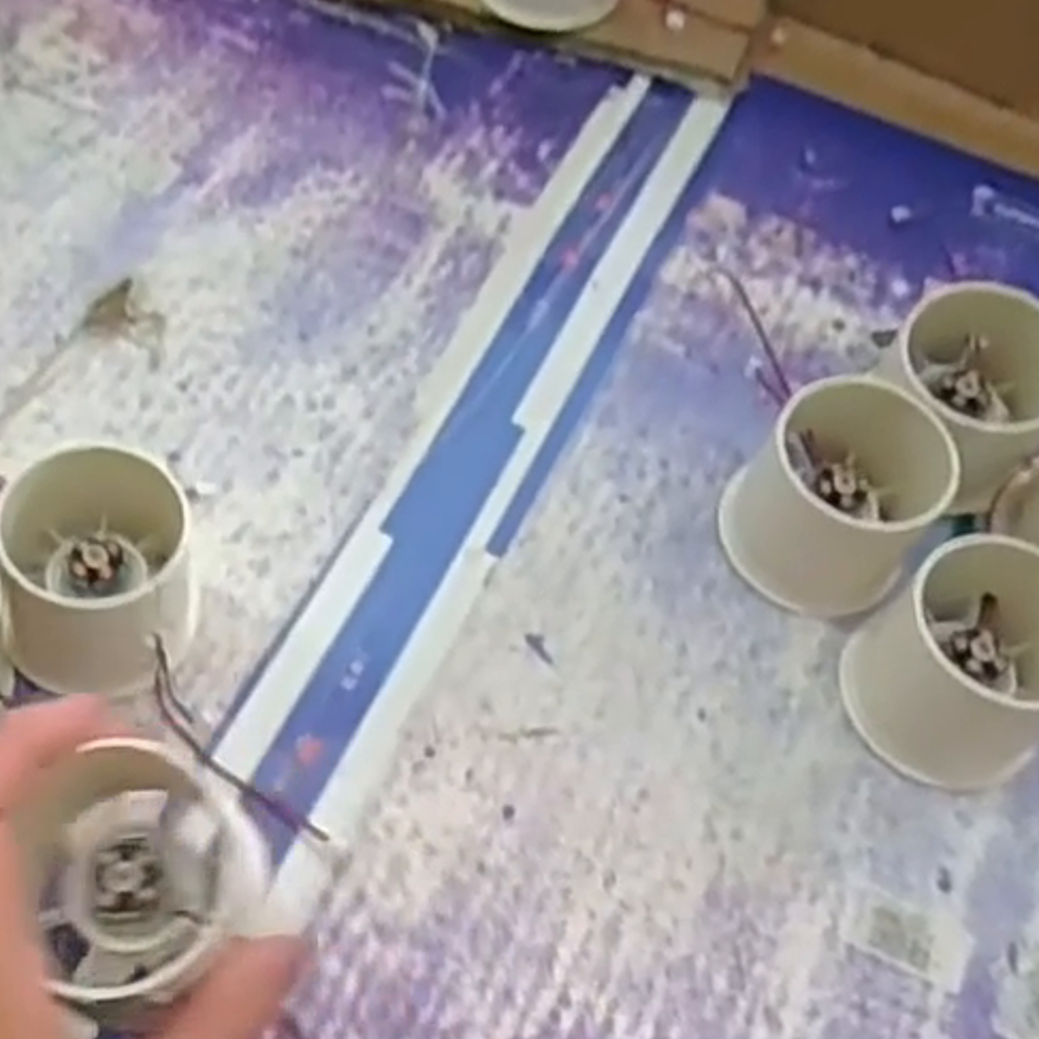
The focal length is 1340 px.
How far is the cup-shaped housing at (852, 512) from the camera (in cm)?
40.0
